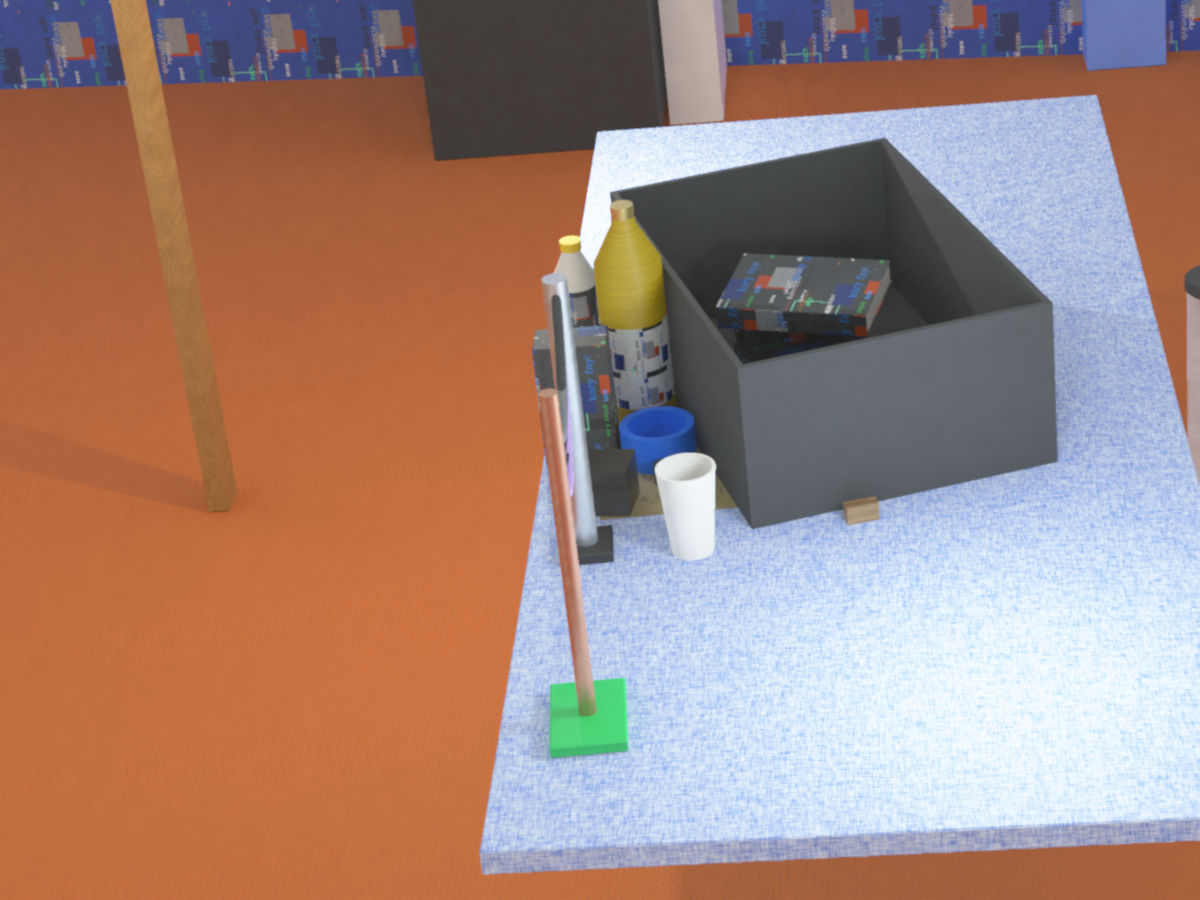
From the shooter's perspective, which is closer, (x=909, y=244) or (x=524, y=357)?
(x=909, y=244)

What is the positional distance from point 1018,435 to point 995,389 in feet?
0.247

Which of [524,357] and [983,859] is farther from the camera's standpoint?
[524,357]

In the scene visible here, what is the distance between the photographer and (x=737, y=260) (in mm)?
3940

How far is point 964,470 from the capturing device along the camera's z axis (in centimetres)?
347.7

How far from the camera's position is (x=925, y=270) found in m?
3.842

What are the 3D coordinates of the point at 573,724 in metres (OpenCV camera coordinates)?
(-0.029, 0.300, 3.069)

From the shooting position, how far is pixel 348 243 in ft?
19.916

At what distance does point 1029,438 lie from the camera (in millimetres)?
3481

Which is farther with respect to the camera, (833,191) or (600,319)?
(833,191)

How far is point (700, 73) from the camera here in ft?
21.059

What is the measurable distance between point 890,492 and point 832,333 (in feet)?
0.971

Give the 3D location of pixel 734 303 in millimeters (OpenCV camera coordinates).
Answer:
(177, -193, 3707)

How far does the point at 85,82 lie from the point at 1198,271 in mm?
3566

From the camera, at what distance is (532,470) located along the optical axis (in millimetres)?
5066

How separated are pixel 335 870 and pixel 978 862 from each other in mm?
919

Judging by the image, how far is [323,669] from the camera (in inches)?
178.67
